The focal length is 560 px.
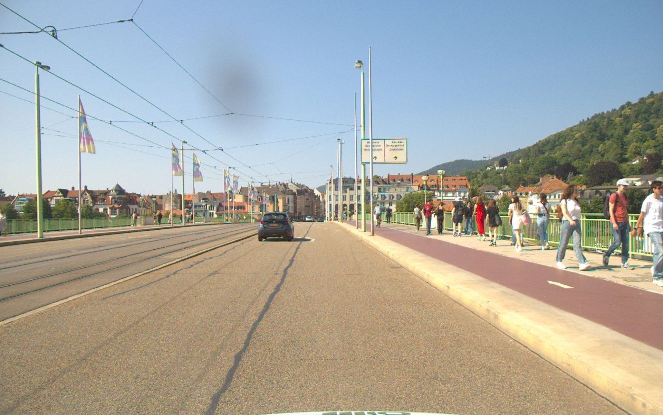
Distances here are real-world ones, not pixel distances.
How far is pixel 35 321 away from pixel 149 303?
5.64ft

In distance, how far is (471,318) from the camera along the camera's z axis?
305 inches

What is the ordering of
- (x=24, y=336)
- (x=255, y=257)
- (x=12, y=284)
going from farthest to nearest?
(x=255, y=257) > (x=12, y=284) > (x=24, y=336)

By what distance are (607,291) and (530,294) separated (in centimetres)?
122

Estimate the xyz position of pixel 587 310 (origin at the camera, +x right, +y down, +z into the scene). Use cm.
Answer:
(322, 129, 716)

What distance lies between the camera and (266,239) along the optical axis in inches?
1104

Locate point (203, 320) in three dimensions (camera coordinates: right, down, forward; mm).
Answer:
(-1817, 1507, 7599)

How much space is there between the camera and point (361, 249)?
20870 mm

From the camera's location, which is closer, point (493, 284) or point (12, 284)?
point (493, 284)

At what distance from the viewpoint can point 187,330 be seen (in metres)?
6.97

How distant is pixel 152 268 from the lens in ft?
46.0

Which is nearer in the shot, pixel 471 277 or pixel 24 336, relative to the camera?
pixel 24 336

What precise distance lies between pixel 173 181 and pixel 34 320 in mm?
63028

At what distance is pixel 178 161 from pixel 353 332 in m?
65.2

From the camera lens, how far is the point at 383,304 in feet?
29.4

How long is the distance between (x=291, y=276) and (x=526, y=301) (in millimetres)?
5908

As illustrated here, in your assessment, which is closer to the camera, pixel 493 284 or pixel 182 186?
pixel 493 284

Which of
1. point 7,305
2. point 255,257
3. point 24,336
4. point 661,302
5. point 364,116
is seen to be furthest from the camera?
point 364,116

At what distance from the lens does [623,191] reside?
464 inches

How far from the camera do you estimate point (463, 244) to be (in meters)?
19.2

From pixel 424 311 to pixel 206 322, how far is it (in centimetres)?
318

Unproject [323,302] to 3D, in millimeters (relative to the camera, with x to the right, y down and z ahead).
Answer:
(-218, 1538, 9137)

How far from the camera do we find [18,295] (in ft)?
32.2
